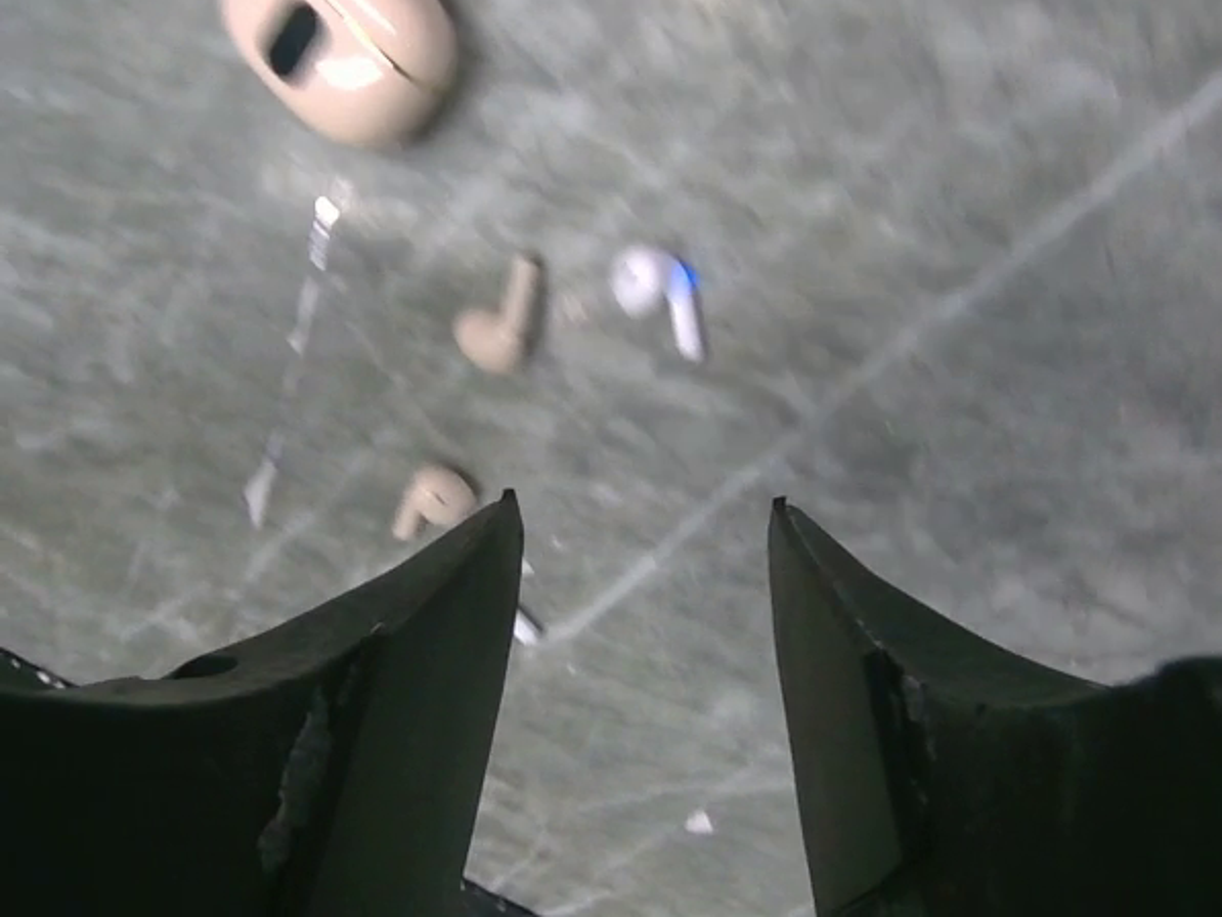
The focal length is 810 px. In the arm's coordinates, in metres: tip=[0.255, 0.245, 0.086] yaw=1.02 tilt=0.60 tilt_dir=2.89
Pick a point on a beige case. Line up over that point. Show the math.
Beige case: pixel (338, 29)
Going straight down, the gripper lands at: (707, 408)
Gap right in the image ≈ -0.080 m
Gap up in the image ≈ 0.092 m
Image right, in the arm's axes = (cos(yaw), sin(yaw)) = (cos(1.02), sin(1.02)) = (0.523, 0.852)
Image up, in the arm's axes = (-sin(yaw), cos(yaw)) = (-0.852, 0.523)
Move = gap right · image right + gap up · image up = -0.080 · (0.523, 0.852) + 0.092 · (-0.852, 0.523) = (-0.120, -0.020) m
New position = tip + move = (0.255, 0.245) + (-0.120, -0.020) = (0.135, 0.225) m
Distance to move = √((-0.120)² + (-0.020)²) = 0.122 m
Lined up before moving (within 0.02 m)? 0.122 ≥ 0.02, so no
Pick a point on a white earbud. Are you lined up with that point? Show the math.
White earbud: pixel (658, 295)
Going straight down, the gripper lands at: (707, 408)
Gap right in the image ≈ -0.012 m
Gap up in the image ≈ 0.031 m
Image right, in the arm's axes = (cos(yaw), sin(yaw)) = (cos(1.02), sin(1.02)) = (0.523, 0.852)
Image up, in the arm's axes = (-sin(yaw), cos(yaw)) = (-0.852, 0.523)
Move = gap right · image right + gap up · image up = -0.012 · (0.523, 0.852) + 0.031 · (-0.852, 0.523) = (-0.033, 0.006) m
New position = tip + move = (0.255, 0.245) + (-0.033, 0.006) = (0.222, 0.251) m
Distance to move = √((-0.033)² + 0.006²) = 0.034 m
Lined up (within 0.02 m)? 0.034 ≥ 0.02, so no
